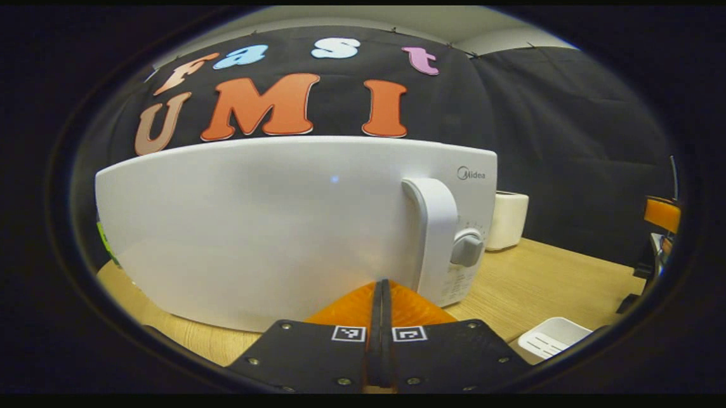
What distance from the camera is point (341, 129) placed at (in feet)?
2.051

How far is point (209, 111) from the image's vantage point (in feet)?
1.585

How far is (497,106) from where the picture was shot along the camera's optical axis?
1.931 ft

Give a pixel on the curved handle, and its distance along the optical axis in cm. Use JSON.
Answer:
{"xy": [436, 237], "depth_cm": 12.9}

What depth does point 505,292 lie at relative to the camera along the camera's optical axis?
229 millimetres

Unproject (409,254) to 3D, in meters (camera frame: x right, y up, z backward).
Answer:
(0.038, -0.047, -0.159)

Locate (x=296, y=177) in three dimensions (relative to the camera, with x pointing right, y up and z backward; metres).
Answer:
(-0.043, 0.019, -0.124)

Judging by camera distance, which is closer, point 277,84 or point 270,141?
point 270,141

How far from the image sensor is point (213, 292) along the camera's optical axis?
0.417 feet

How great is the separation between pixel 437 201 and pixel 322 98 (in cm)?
61.5

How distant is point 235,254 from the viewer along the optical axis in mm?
125

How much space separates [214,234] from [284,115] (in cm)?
57.2

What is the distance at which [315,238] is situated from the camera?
5.39 inches

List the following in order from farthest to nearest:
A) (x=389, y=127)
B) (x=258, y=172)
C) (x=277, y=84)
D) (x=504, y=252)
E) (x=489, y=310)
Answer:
(x=389, y=127) → (x=277, y=84) → (x=504, y=252) → (x=489, y=310) → (x=258, y=172)

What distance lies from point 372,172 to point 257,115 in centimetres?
60.2

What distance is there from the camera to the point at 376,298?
121mm

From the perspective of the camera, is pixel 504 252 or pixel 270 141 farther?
pixel 504 252

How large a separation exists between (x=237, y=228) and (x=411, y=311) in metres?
0.128
